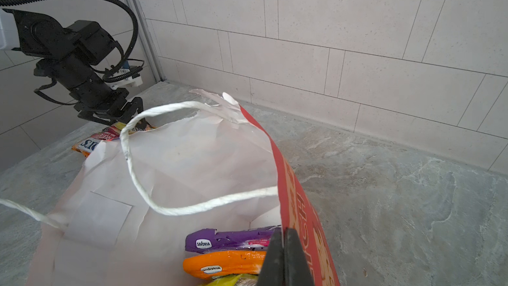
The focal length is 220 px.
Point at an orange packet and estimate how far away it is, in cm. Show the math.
Pixel: (220, 263)
Endpoints: (223, 251), (225, 274)
Apparent span = √((225 - 223)² + (274 - 251)²) = 23 px
Real span ≈ 2.3 cm
Depth = focal length · real span / apparent span = 220 · 2.3 / 23 = 22.0 cm
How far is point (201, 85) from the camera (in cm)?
79.5
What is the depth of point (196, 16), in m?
0.644
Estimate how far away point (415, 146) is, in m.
0.565
